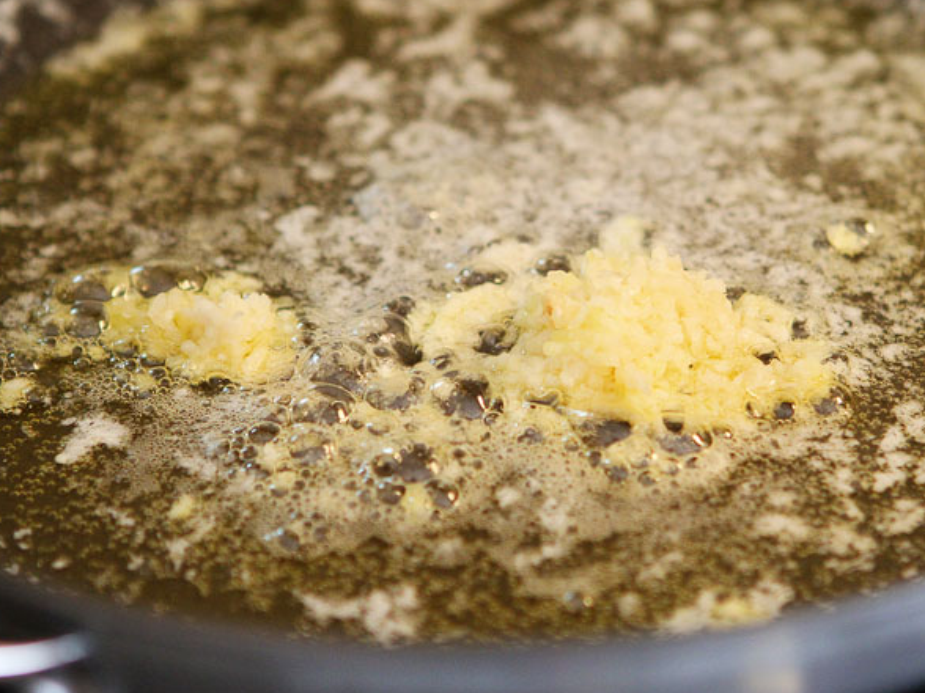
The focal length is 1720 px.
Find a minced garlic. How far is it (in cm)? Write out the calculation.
Pixel: (634, 338)
Edge pixels: (417, 313), (829, 370)
Span in pixels = sqrt((829 - 417)^2 + (370 - 313)^2) = 416 px
Physical span ≈ 5.5 cm
Distance from the camera = focal length * physical span / span in pixels = 1720 * 5.5 / 416 = 22.7 cm
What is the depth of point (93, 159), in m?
0.276
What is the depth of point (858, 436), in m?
0.223
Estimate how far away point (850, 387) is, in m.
0.230
